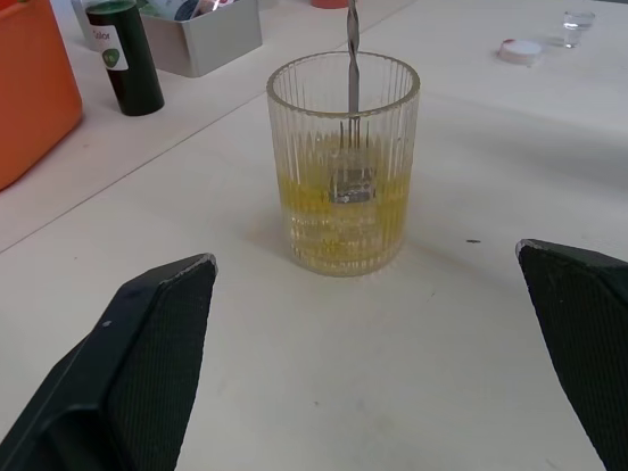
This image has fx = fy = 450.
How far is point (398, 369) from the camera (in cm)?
19.4
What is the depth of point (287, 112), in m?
0.183
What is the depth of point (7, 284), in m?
0.247
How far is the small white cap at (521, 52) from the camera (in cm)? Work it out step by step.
Physical span ≈ 3.5 cm
Edges: (501, 49), (539, 55)
Apparent span = √((539 − 501)² + (55 − 49)²) = 38 px
Distance from the camera = focal length × physical span ÷ apparent span = 450 × 3.5 ÷ 38 = 41.4 cm
